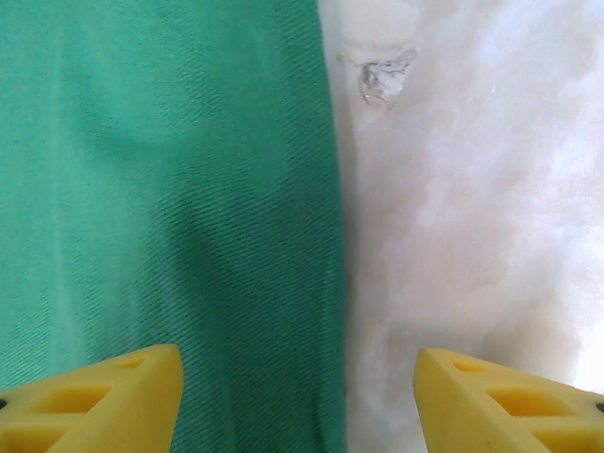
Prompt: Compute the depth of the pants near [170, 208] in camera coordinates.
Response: About 11.3 cm.

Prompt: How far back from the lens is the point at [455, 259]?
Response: About 10.6 cm.

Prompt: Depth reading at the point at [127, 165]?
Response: About 12.7 cm.

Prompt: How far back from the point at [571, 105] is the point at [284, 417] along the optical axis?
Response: About 2.9 cm.

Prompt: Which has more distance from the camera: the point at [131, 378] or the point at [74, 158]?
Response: The point at [74, 158].

